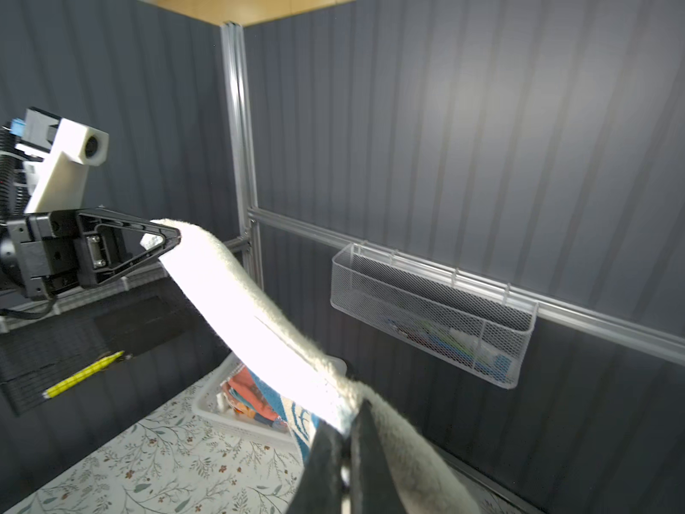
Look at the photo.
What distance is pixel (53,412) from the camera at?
67.8 cm
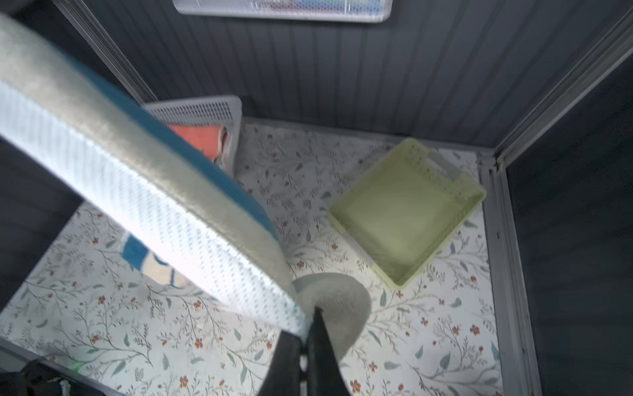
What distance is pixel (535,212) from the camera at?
50.2 cm
